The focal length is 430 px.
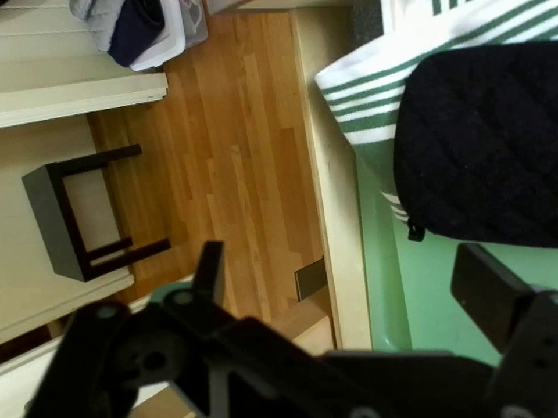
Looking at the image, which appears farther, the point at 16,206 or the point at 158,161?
the point at 16,206

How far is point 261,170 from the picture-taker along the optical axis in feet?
5.088

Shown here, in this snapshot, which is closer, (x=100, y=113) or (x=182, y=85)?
(x=182, y=85)

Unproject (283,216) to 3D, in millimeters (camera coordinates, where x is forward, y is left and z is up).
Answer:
(1542, -17, -27)

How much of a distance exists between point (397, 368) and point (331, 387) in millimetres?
24

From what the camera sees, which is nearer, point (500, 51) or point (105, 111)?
point (500, 51)

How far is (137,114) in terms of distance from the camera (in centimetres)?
209.6

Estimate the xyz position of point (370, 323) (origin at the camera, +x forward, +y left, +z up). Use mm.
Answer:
(555, -117, -147)

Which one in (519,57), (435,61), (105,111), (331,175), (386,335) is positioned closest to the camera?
(519,57)

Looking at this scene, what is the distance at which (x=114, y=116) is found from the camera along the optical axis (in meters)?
2.301

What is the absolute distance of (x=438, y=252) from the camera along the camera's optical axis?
1.434 feet

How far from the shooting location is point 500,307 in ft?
0.435

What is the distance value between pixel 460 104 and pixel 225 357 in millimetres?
313

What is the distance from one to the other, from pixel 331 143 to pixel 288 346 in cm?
40.1

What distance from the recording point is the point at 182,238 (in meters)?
2.149

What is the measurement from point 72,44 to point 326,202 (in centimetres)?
151.1

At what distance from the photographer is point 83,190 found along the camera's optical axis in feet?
8.394

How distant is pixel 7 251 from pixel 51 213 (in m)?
0.514

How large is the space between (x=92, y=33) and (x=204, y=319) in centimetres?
174.5

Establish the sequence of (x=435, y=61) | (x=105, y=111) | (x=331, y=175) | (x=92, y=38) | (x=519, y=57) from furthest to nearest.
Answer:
(x=105, y=111), (x=92, y=38), (x=331, y=175), (x=435, y=61), (x=519, y=57)

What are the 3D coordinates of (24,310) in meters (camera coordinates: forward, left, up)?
(2.460, 1.517, -0.605)

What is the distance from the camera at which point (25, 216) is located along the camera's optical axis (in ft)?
8.015

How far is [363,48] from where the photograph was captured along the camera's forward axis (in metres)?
0.376
